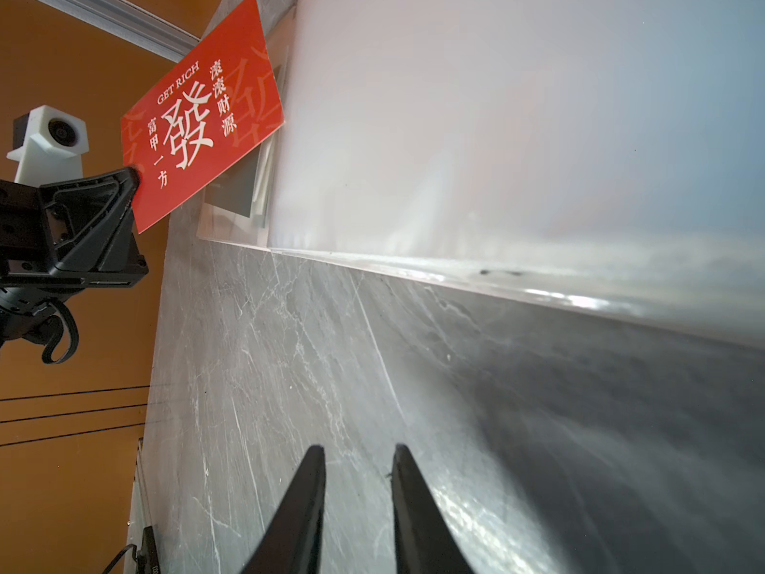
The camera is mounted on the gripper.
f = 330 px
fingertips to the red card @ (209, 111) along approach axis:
0.180 m
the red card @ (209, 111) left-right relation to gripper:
left
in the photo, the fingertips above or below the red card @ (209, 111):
below
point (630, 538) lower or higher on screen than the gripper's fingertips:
lower
